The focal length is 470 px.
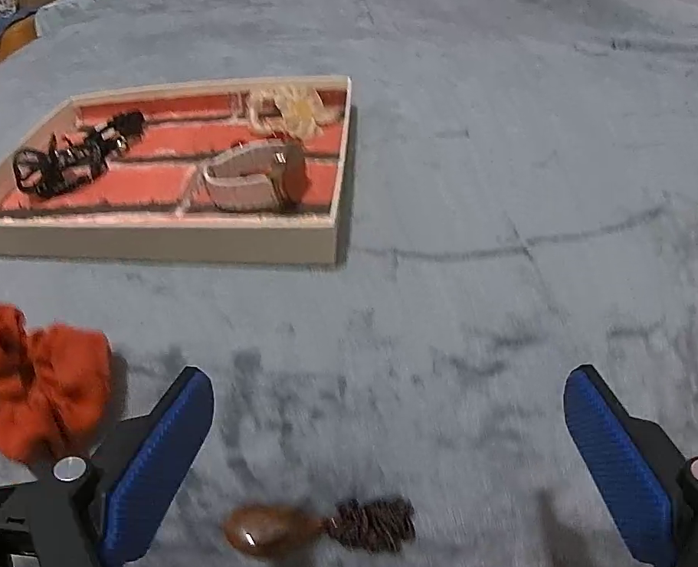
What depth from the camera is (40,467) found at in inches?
7.39

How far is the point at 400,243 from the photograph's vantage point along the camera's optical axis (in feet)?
1.020

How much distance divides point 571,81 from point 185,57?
0.542m

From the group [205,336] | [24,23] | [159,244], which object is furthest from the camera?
[24,23]

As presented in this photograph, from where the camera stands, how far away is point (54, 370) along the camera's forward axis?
0.199 m

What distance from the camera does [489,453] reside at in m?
0.204

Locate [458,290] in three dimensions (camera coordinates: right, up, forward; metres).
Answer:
(0.066, -0.005, 0.280)

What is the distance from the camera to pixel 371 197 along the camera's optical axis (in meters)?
0.349

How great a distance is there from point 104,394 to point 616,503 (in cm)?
21.1

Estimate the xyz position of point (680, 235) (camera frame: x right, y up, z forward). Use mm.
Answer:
(253, 32, 297)

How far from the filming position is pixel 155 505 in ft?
0.263

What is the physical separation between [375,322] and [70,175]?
328mm

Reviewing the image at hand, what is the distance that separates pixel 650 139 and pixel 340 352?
0.390m

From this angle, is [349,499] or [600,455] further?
[349,499]

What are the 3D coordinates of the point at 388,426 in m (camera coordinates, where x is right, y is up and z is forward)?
(0.018, -0.068, 0.218)

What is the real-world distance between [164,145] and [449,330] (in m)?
0.321

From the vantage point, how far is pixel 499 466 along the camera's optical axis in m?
0.199

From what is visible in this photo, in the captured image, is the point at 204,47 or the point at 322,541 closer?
the point at 322,541

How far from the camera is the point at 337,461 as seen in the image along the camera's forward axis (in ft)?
0.673

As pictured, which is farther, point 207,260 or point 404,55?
point 404,55

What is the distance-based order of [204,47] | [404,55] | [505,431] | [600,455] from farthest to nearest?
[204,47] → [404,55] → [505,431] → [600,455]

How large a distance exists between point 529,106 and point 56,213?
48.5 centimetres

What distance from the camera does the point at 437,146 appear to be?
1.324 feet
